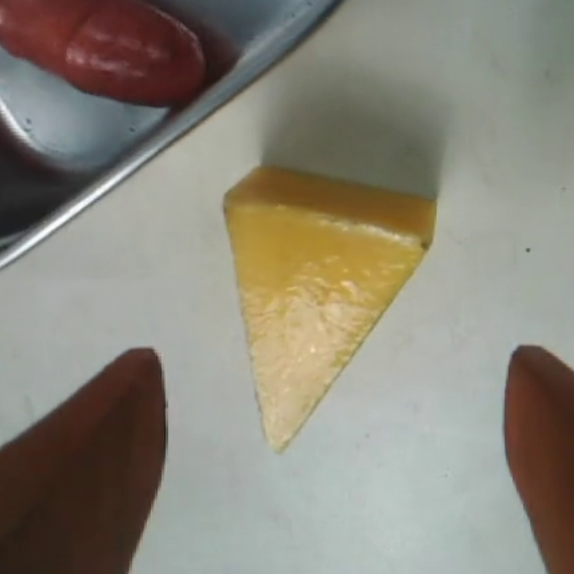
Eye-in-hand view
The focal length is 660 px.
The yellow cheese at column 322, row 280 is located 3.6cm from the end effector's fingertips.
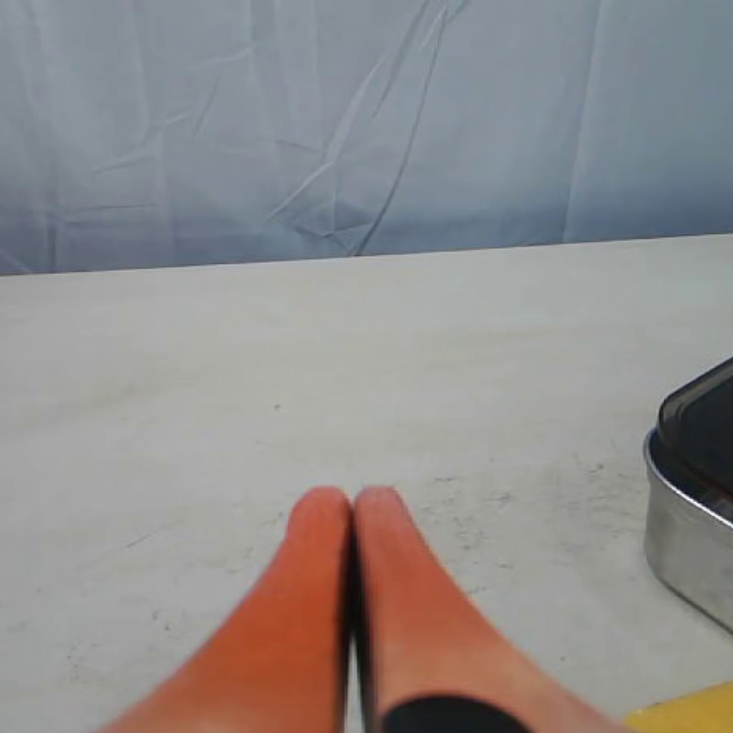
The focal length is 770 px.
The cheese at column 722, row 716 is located 22.5cm from the end effector's fingertips.
